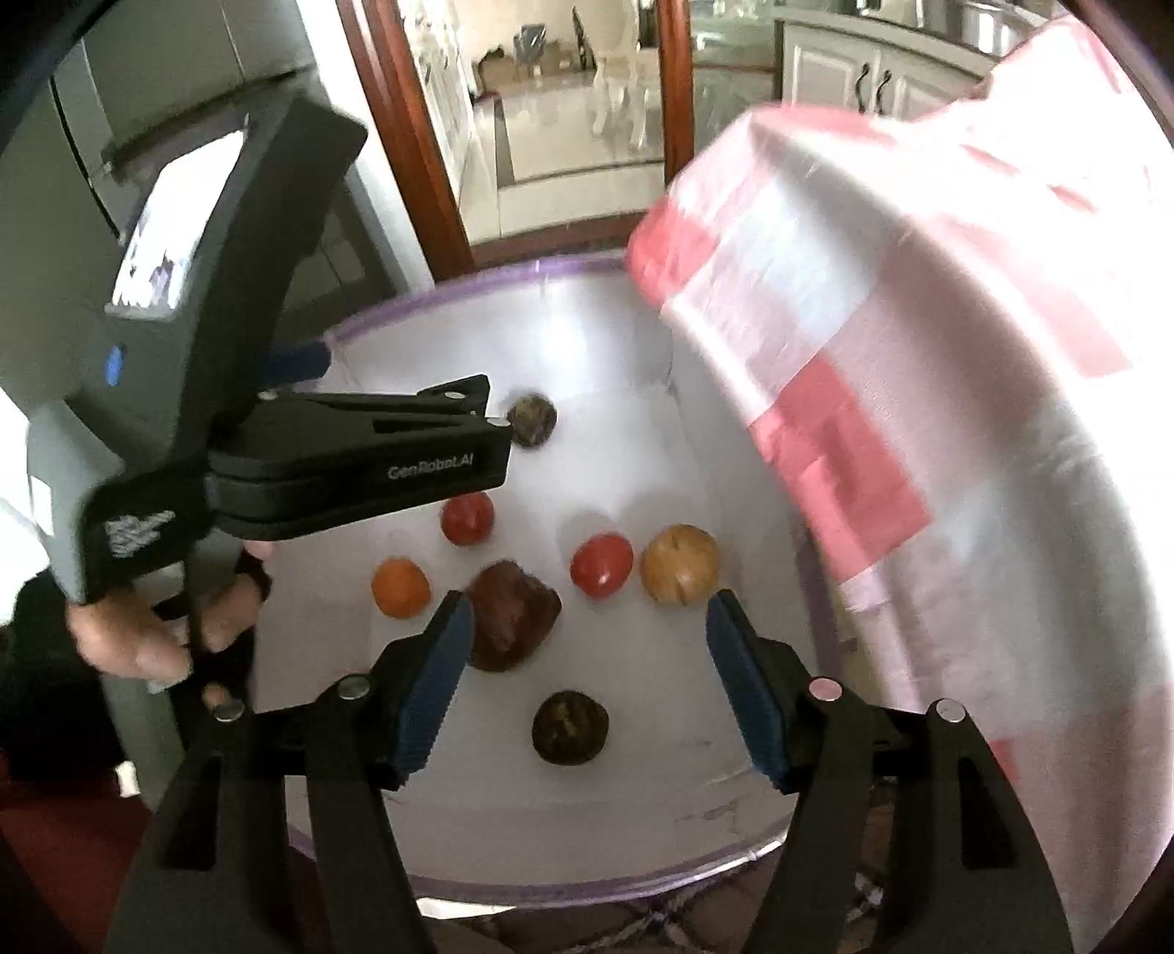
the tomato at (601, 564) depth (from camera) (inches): 10.2
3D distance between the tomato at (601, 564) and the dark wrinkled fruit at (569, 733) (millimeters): 99
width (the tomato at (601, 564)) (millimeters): 40
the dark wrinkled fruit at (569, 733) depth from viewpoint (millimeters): 215
